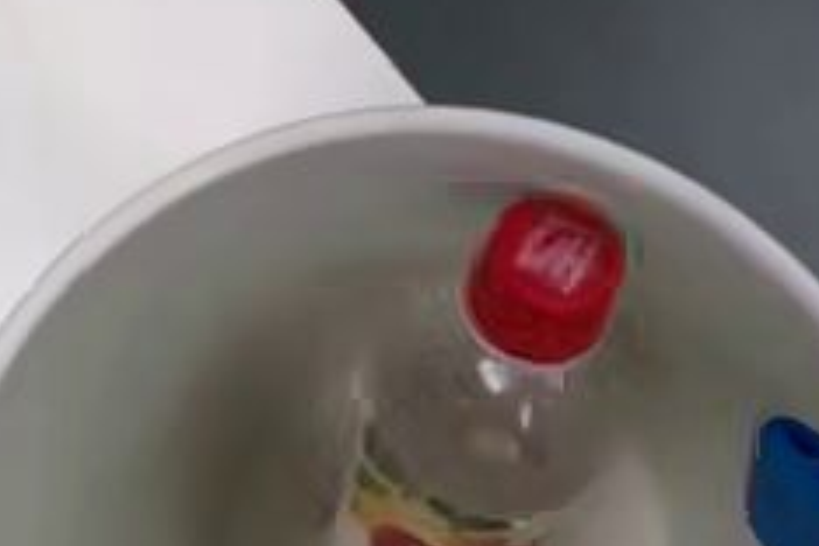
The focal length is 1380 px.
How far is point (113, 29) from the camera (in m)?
0.568
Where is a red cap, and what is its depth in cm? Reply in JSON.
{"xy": [540, 278], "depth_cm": 30.7}
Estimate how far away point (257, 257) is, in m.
0.354
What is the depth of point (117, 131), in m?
0.554
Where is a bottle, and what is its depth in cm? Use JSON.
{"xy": [477, 425], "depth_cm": 34.5}
